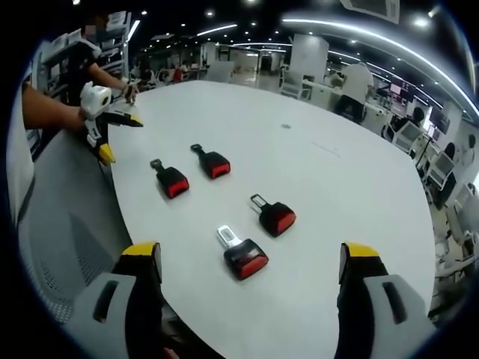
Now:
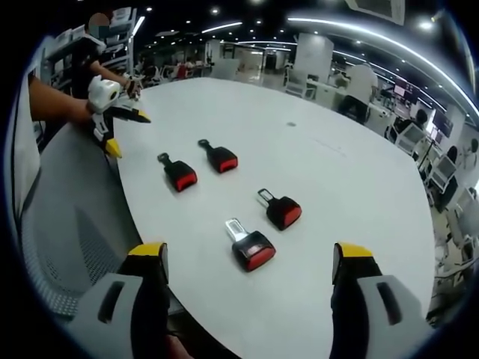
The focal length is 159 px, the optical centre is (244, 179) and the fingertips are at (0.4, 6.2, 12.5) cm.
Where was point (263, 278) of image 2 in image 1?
[256, 286]
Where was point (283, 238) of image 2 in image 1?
[276, 245]
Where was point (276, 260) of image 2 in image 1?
[270, 268]
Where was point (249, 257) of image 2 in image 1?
[241, 265]
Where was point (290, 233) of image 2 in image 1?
[283, 240]
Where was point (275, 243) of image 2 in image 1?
[268, 251]
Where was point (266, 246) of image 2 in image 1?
[259, 254]
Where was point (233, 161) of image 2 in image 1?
[225, 167]
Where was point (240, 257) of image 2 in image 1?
[232, 265]
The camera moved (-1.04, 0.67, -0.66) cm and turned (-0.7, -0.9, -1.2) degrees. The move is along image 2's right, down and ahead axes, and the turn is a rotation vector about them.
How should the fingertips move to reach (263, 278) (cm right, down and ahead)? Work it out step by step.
Same point in image 1: (256, 286)
Lens distortion: too large to triangulate
Depth by eye ≈ 19.6 cm
Right of the camera ≈ 2.6 cm
Down from the camera ≈ 14.4 cm
From the fingertips = (right, down, depth) − fingertips = (2.6, 14.4, 19.6) − (0.4, 6.2, 12.5) = (2.2, 8.2, 7.1) cm
Between the fingers? no
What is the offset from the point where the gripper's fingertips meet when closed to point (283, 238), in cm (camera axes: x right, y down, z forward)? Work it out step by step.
Same point in image 1: (276, 245)
Lens distortion: small
Without the rotation = (276, 245) rotated by (0.7, 0.9, 1.2) degrees = (277, 244)
Shift in x = 277 − 283 = -6 px, too small to triangulate
Depth by eye ≈ 25.2 cm
Right of the camera ≈ 6.6 cm
Down from the camera ≈ 10.1 cm
From the fingertips = (right, down, depth) − fingertips = (6.6, 10.1, 25.2) − (0.4, 6.2, 12.5) = (6.2, 3.9, 12.7) cm
Between the fingers? no
